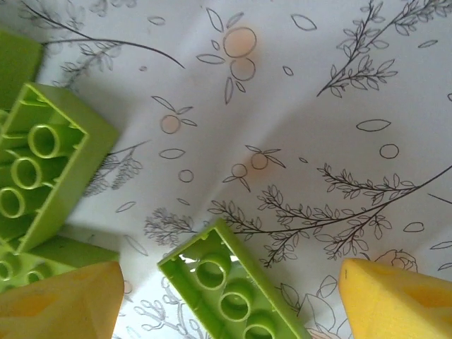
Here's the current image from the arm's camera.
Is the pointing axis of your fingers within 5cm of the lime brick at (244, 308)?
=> yes
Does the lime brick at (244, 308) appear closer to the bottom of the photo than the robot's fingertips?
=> Yes.
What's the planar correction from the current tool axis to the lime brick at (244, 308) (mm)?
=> Go 5mm right and 28mm down.
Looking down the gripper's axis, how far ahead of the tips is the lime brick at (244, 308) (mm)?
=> Roughly 9mm ahead of the tips.
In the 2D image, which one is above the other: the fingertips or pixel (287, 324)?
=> The fingertips appear above pixel (287, 324) in the 2D image.
